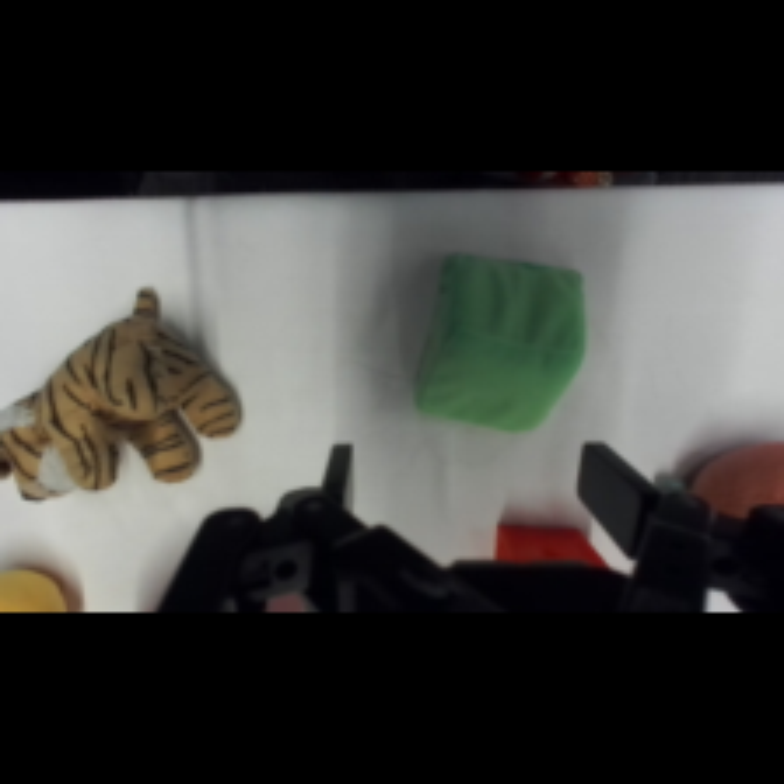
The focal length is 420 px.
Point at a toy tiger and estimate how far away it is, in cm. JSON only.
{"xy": [120, 411], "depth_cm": 22.3}
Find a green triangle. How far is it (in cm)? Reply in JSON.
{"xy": [502, 341], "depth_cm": 22.2}
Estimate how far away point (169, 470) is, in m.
0.26
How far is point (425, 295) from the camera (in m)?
0.26
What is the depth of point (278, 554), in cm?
9.5
